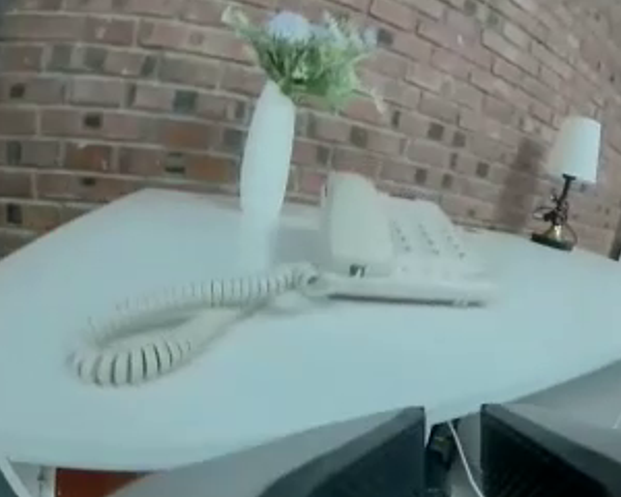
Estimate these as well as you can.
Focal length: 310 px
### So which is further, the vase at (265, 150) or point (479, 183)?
Point (479, 183)

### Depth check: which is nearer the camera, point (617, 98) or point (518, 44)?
Point (518, 44)

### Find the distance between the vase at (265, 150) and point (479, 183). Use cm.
60.3 cm

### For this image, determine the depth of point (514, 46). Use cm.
66.7 cm

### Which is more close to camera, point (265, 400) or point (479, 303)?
Point (265, 400)

